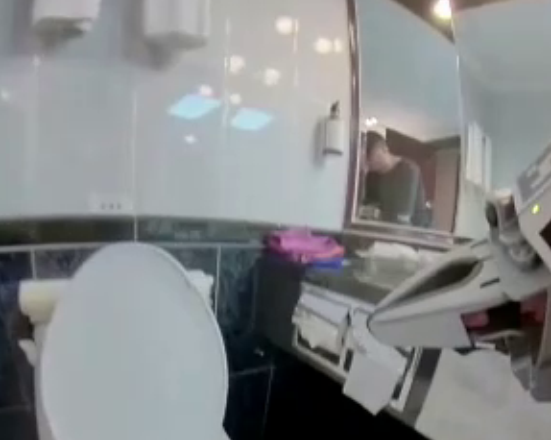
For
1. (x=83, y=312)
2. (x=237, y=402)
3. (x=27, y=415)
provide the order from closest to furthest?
(x=83, y=312), (x=27, y=415), (x=237, y=402)

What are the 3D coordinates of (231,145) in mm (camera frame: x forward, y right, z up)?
(797, -111, 201)

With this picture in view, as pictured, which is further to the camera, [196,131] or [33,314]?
[196,131]

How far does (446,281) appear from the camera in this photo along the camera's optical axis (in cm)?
22.8

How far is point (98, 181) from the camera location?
591 mm

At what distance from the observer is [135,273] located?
465 millimetres

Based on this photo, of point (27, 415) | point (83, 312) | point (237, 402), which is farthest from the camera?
point (237, 402)

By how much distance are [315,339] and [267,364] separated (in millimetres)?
344

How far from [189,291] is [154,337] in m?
0.109

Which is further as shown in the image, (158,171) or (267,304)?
(267,304)

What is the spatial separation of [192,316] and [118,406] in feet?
0.729

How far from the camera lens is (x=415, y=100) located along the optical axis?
112.7 cm

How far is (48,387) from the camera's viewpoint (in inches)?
12.45

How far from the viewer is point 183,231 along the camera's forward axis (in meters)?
0.712

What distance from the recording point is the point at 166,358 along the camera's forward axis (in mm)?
460

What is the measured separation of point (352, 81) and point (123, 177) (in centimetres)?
86.0

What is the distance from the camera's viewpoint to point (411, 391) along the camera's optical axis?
1.484 ft

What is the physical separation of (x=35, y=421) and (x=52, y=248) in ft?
1.537

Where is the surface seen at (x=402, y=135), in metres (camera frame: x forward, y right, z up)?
(1.105, 0.458, 0.317)

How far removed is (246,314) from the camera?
832 millimetres

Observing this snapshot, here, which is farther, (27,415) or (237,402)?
(237,402)

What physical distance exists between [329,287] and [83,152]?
61.5 cm

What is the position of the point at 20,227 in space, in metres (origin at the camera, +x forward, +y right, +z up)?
(0.481, -0.529, 0.022)
